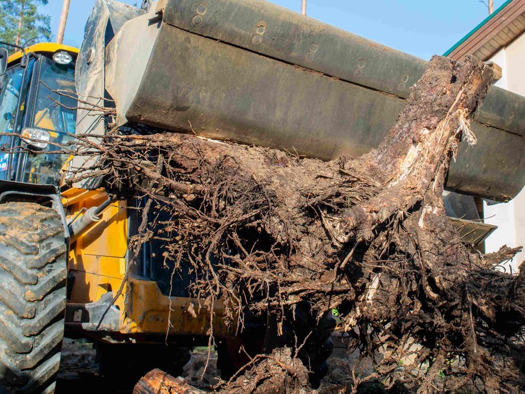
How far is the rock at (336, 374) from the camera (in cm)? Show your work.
Edges: (321, 380), (352, 380)
Real span ~ 30.9 cm
Span in pixels = 352 - 321 = 31 px
Focal length ~ 660 px
Depth = focal length * real span / span in pixels = 660 * 30.9 / 31 = 657.9 cm
